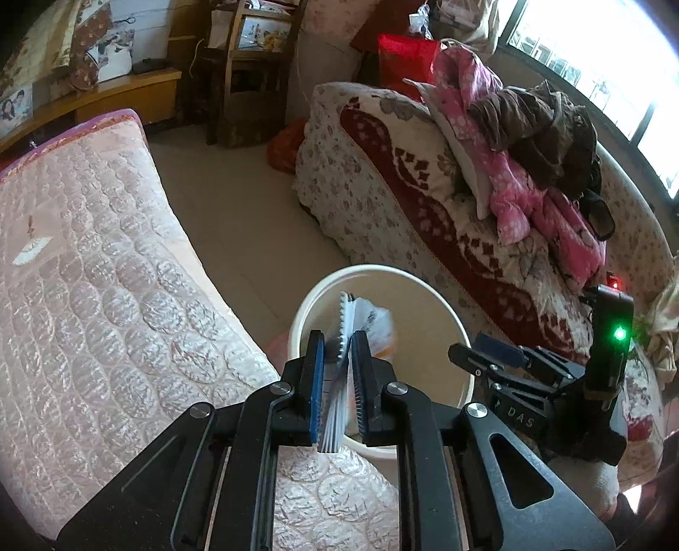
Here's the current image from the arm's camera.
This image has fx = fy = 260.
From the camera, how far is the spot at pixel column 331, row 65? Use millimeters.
1067 millimeters from the camera.
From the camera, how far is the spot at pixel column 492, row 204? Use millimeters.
470 millimeters from the camera.
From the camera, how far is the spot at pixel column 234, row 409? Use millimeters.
70 millimeters from the camera.
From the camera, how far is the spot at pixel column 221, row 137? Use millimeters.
1068 millimeters from the camera.
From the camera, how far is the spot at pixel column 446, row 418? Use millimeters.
67 millimeters from the camera.
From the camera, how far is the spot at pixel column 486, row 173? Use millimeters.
459 millimeters from the camera.
